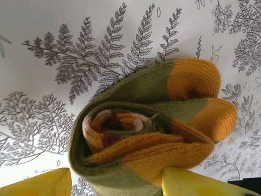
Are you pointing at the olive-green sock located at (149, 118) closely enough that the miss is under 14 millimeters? no
